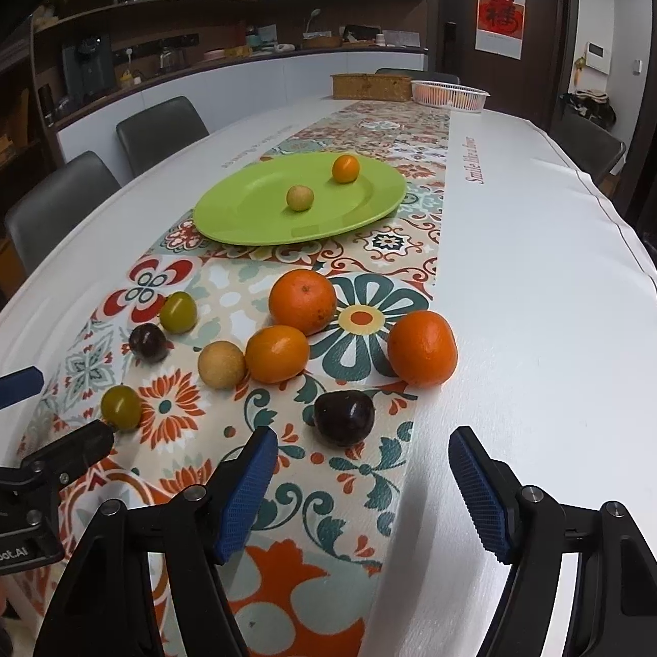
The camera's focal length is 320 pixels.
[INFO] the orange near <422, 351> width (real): 1.3 inches
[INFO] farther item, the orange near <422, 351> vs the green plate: the green plate
